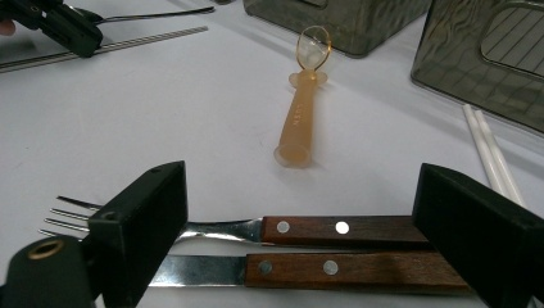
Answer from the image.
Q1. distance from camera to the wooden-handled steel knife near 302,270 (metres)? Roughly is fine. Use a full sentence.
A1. From the lens, the wooden-handled steel knife near 302,270 is about 0.11 metres away.

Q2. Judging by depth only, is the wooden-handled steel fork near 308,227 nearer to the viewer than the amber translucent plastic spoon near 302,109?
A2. Yes

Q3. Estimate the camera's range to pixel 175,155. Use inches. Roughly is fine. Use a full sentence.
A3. The estimated depth of pixel 175,155 from the camera is 7 inches.

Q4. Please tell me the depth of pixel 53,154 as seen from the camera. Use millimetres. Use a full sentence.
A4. Relative to the camera, pixel 53,154 sits at a depth of 190 millimetres.

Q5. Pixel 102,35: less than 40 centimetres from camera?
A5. Yes

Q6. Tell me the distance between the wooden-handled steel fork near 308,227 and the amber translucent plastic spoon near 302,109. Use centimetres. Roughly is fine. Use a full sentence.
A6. From the wooden-handled steel fork near 308,227 to the amber translucent plastic spoon near 302,109 it is 8 centimetres.

